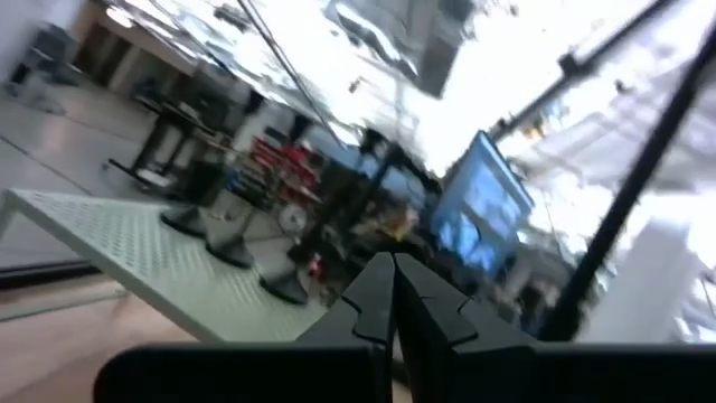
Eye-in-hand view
Verify: the surface at (196, 216) has smaller depth from the camera than the surface at (509, 65).
Answer:
Yes.
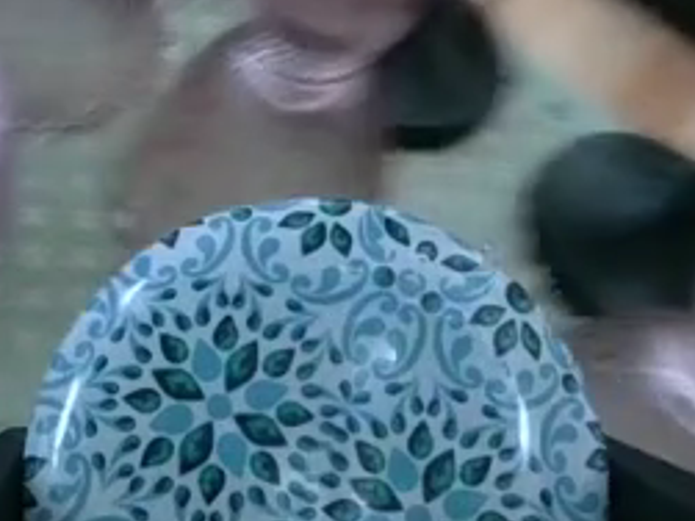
Verify: the surface at (411, 442) has smaller depth from the camera than the surface at (200, 156).
Answer:
Yes.
